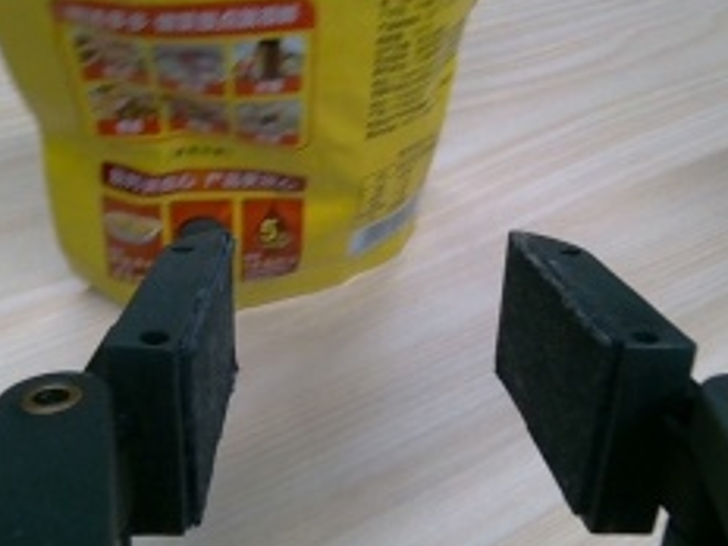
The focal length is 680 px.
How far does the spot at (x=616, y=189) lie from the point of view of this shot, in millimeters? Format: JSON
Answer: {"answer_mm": 264}
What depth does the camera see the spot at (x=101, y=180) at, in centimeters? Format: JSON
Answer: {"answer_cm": 16.5}
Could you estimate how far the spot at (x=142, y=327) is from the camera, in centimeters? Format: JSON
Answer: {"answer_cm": 8.0}
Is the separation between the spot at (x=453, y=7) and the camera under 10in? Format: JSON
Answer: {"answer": true}
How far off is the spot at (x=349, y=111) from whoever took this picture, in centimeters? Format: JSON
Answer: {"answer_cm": 15.9}
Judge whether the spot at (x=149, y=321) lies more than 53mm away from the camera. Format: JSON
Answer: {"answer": true}
